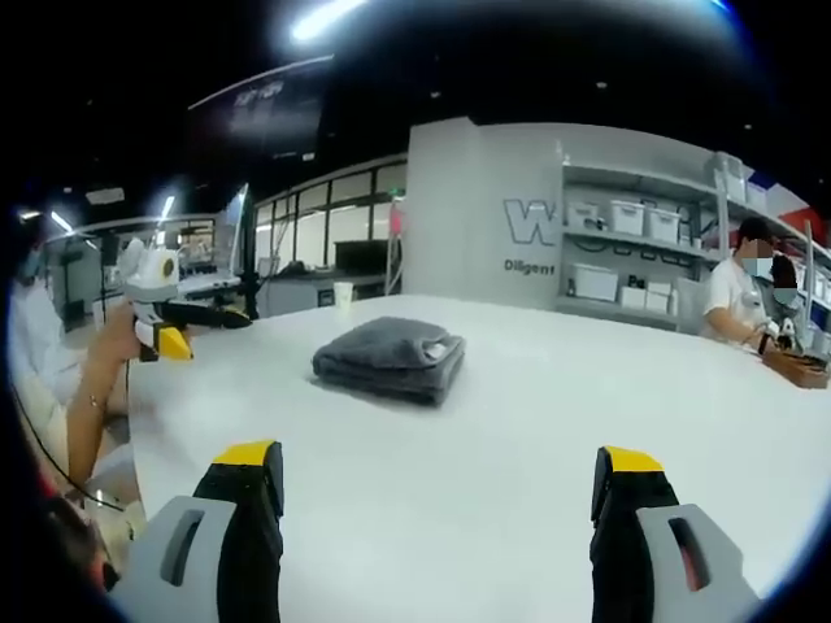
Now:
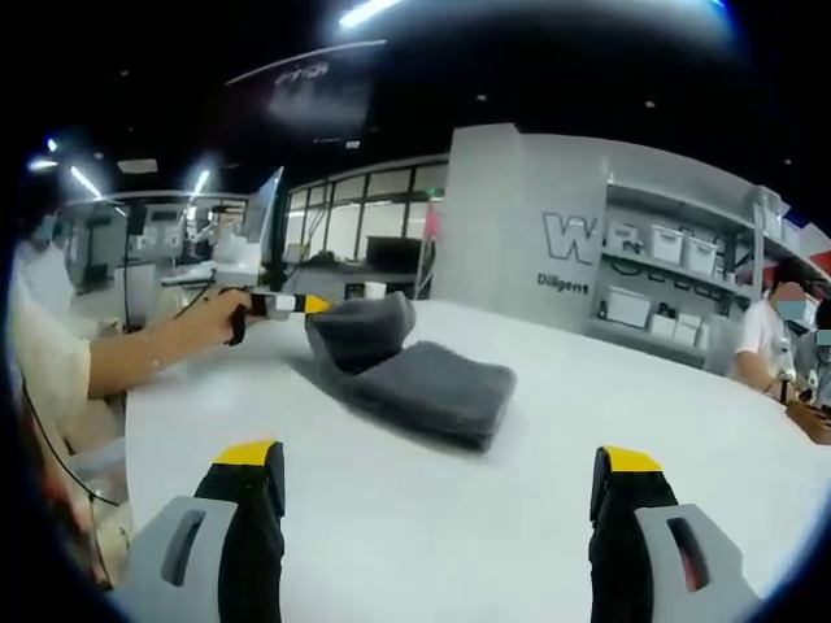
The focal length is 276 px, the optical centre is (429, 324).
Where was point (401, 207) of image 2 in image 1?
[366, 209]
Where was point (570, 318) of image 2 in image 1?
[540, 299]
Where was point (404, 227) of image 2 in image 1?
[370, 230]
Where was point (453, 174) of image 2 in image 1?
[413, 172]
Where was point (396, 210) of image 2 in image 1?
[361, 214]
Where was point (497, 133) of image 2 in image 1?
[453, 127]
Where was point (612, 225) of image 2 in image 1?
[572, 205]
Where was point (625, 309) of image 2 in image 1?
[593, 285]
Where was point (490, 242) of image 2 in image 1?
[454, 234]
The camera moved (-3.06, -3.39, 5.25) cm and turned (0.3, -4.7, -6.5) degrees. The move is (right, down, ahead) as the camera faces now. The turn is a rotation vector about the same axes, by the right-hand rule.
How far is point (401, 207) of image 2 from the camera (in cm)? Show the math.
Same point in image 1: (366, 209)
Lens distortion: too large to triangulate
Depth ≈ 401.1 cm
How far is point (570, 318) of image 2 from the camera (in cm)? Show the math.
Same point in image 1: (540, 299)
Lens distortion: too large to triangulate
Depth ≈ 245.1 cm
